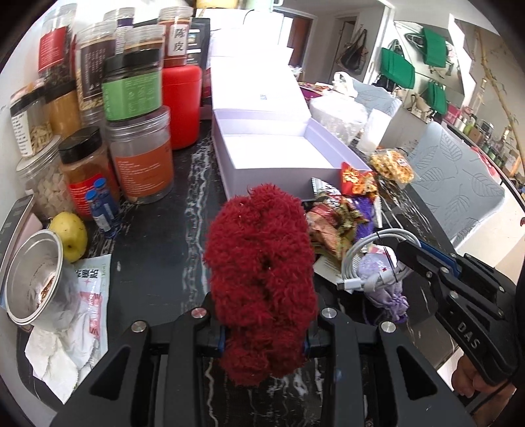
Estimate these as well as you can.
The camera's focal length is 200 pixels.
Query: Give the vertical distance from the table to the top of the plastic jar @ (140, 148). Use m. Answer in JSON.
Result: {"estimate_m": 0.107}
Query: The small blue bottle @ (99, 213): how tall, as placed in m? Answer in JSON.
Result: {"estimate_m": 0.063}
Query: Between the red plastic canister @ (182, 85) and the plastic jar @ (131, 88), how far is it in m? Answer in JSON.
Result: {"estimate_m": 0.140}
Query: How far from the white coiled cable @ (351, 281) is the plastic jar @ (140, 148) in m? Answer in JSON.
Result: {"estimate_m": 0.252}
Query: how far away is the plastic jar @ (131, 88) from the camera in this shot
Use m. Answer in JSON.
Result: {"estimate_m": 0.135}
